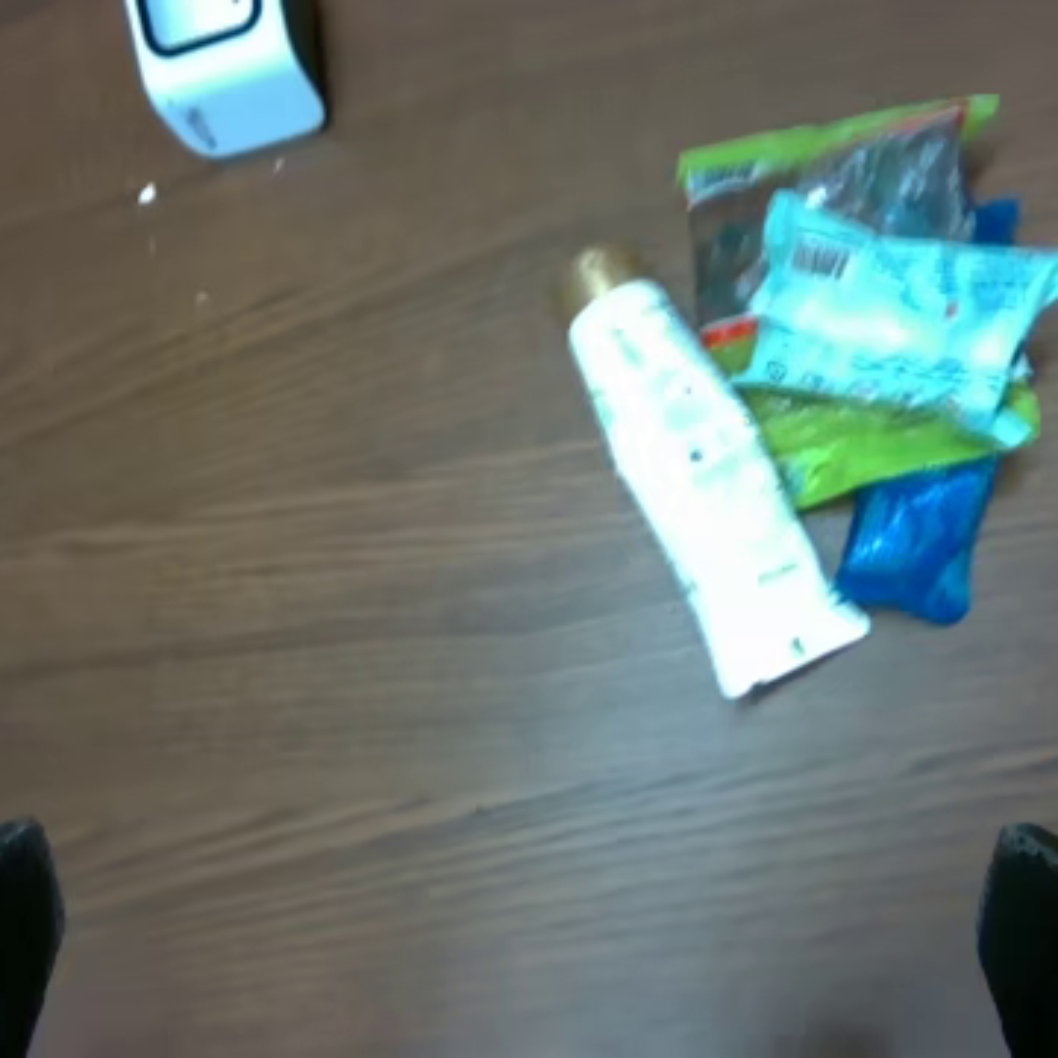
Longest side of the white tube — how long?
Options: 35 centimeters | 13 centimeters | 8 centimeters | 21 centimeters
21 centimeters
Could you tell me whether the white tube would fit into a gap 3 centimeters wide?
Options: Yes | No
No
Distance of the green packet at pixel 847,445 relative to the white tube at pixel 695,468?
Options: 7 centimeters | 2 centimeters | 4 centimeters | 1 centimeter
7 centimeters
